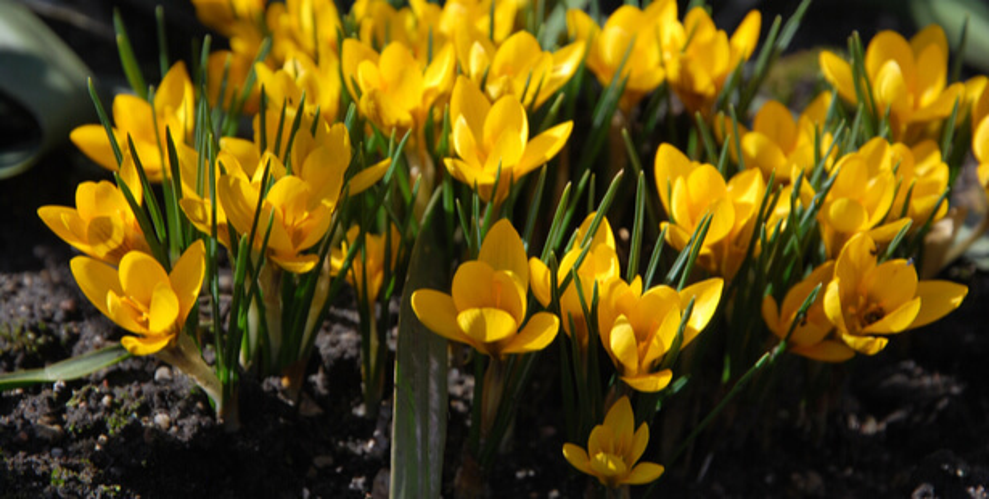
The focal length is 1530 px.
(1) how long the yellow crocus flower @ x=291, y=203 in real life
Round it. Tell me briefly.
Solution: Looks like 0.05 meters.
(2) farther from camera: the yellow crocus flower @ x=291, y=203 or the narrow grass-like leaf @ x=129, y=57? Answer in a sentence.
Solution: It's the narrow grass-like leaf.
